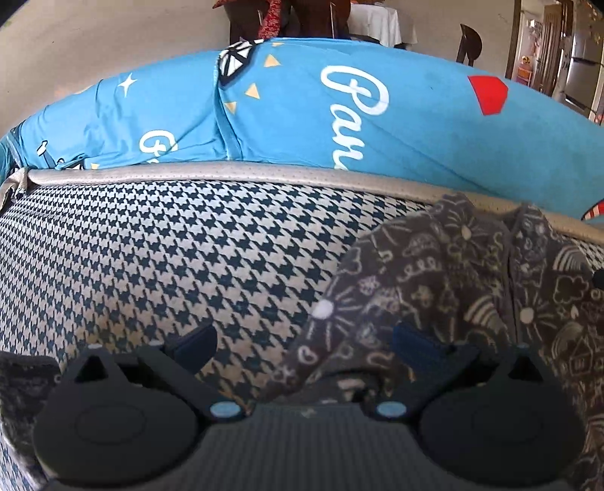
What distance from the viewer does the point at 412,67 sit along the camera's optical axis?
256 mm

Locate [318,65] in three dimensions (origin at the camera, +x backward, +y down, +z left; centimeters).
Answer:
(-27.3, -23.0, -1.2)

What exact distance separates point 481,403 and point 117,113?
0.531m

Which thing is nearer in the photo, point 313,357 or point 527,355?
point 527,355

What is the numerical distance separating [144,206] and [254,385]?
0.887ft

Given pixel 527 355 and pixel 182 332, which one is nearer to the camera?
pixel 527 355

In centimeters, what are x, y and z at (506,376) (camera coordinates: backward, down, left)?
(-6.1, 3.3, -5.7)

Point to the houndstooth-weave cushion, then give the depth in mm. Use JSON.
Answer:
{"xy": [151, 264], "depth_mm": 251}

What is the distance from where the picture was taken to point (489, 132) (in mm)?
266

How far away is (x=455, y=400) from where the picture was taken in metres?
0.056

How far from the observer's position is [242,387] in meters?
0.181

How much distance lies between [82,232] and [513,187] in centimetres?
58.3

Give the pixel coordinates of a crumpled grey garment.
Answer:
[434, 287]

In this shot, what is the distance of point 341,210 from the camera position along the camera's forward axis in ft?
0.956

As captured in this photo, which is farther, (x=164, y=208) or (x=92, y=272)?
(x=164, y=208)

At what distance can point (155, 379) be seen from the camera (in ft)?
0.231

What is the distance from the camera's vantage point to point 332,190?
0.319 metres

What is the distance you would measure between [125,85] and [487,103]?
52.4 centimetres

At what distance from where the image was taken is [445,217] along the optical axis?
9.29 inches
